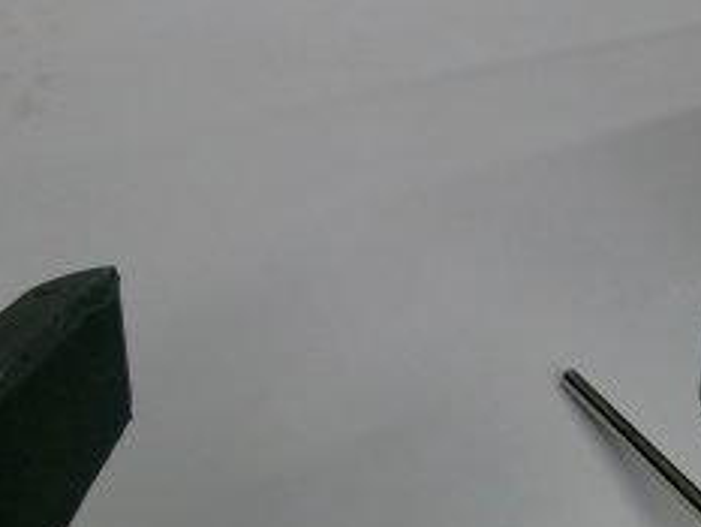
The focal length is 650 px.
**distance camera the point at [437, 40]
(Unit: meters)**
about 0.340 metres

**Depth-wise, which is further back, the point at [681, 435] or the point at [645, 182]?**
the point at [645, 182]

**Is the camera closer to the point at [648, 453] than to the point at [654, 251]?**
yep

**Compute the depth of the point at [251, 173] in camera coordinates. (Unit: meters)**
about 0.256 metres

